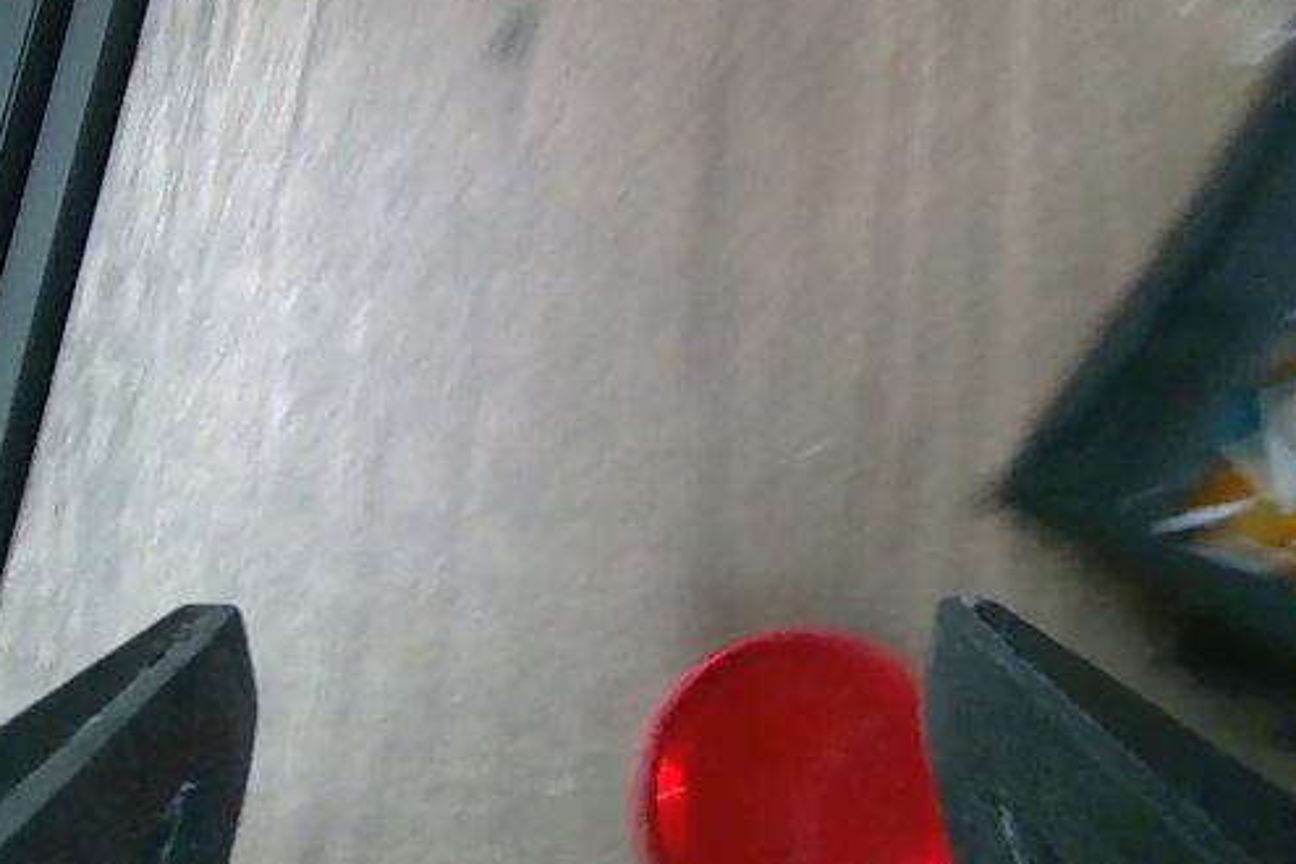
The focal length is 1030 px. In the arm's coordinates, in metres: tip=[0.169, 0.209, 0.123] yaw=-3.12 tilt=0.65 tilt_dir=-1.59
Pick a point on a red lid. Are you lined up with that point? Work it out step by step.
Red lid: at (789, 805)
Spot straight below the gripper: (566, 580)
Error right in the picture ~ 0.044 m
Error up in the picture ~ -0.043 m
Picture right, in the arm's axes = (cos(yaw), sin(yaw)) = (cos(-3.12), sin(-3.12)) = (-1.000, -0.022)
Picture up, in the arm's axes = (-sin(yaw), cos(yaw)) = (0.022, -1.000)
Move = error right * picture right + error up * picture up = 0.044 * (-1.000, -0.022) + (-0.043) * (0.022, -1.000) = (-0.045, 0.042) m
Goal = tip + move = (0.169, 0.209) + (-0.045, 0.042) = (0.124, 0.251) m
Distance to move = sqrt((-0.045)**2 + 0.042**2) = 0.062 m
Lined up (within 0.02 m)? 0.062 >= 0.02, so no
